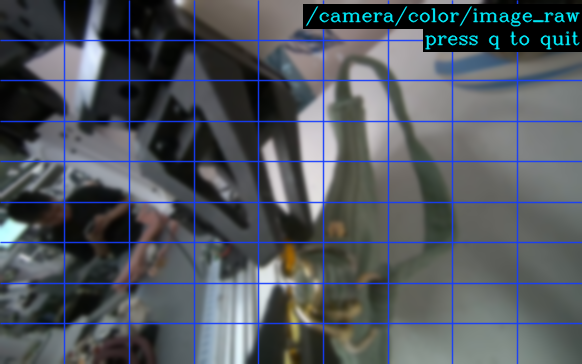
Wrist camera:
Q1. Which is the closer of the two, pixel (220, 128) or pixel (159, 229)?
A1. Pixel (220, 128).

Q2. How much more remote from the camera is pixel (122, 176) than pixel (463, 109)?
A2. Around 4.5cm.

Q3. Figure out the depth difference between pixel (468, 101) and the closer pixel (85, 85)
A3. Around 20.7cm.

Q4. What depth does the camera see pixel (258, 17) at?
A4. Around 8.7cm.

